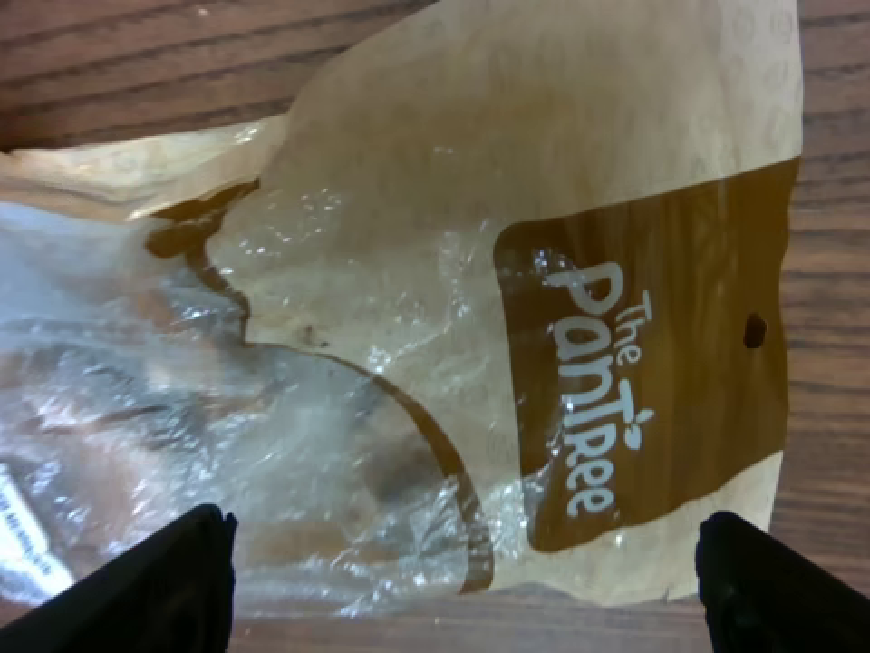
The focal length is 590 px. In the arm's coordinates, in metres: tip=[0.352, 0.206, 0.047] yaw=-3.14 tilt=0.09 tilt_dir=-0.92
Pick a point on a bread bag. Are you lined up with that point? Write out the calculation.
Bread bag: at (452, 271)
Going straight down, the gripper lands at: (491, 404)
Gap right in the picture ≈ -0.009 m
Gap up in the picture ≈ 0.032 m
Picture right, in the arm's axes = (cos(yaw), sin(yaw)) = (cos(-3.14), sin(-3.14)) = (-1.000, -0.002)
Picture up, in the arm's axes = (-sin(yaw), cos(yaw)) = (0.002, -1.000)
Move = gap right × picture right + gap up × picture up = -0.009 × (-1.000, -0.002) + 0.032 × (0.002, -1.000) = (0.009, -0.032) m
Target = tip + move = (0.352, 0.206) + (0.009, -0.032) = (0.361, 0.174) m
Distance to move = √(0.009² + (-0.032)²) = 0.033 m
Lined up (within 0.02 m)? 0.033 ≥ 0.02, so no
